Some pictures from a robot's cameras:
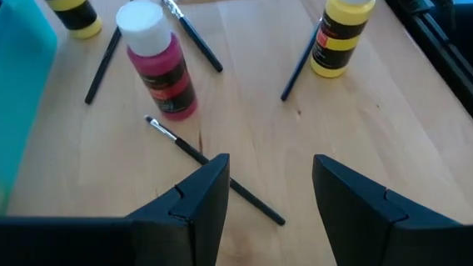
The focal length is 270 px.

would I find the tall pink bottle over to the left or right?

left

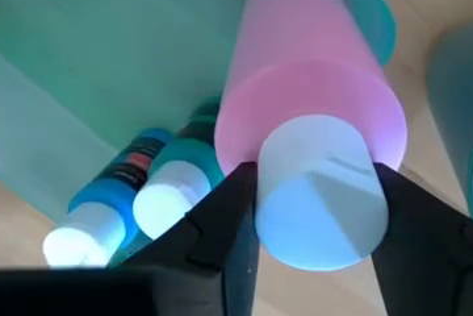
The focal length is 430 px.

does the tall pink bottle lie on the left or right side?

right

